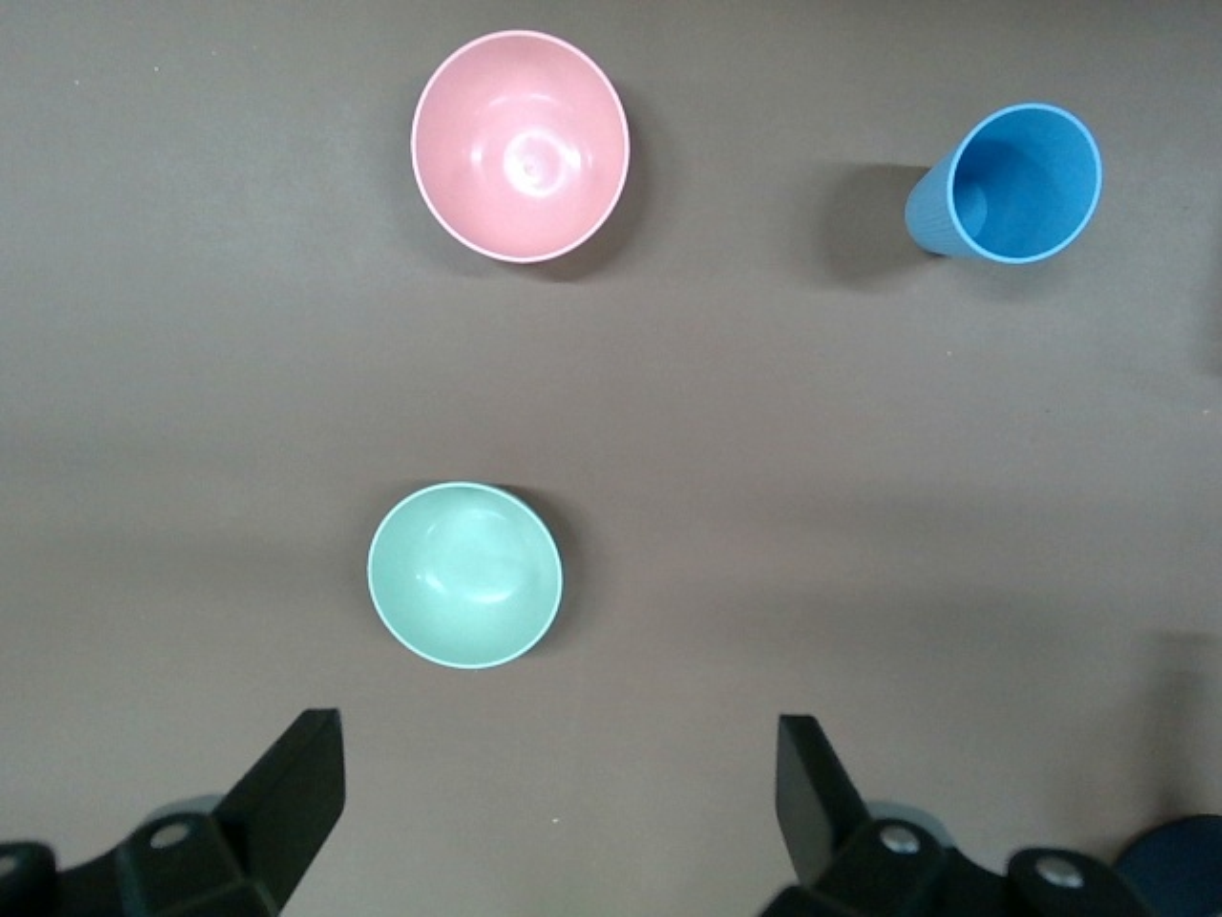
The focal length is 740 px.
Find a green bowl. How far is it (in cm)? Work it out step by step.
Location: (464, 562)
Edges: (369, 575), (562, 575)
Apparent size = 562 − 369 = 193 px
Real size ≈ 13.8 cm
Distance = focal length × real size ÷ apparent size = 740 × 13.8 ÷ 193 = 52.9 cm
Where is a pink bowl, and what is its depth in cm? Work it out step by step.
Location: (520, 128)
Edges: (441, 66), (599, 224)
Apparent size = √((599 − 441)² + (224 − 66)²) = 223 px
Real size ≈ 13.4 cm
Distance = focal length × real size ÷ apparent size = 740 × 13.4 ÷ 223 = 44.5 cm
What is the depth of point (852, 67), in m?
0.488
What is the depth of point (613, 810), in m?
0.596
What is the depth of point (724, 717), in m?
0.577
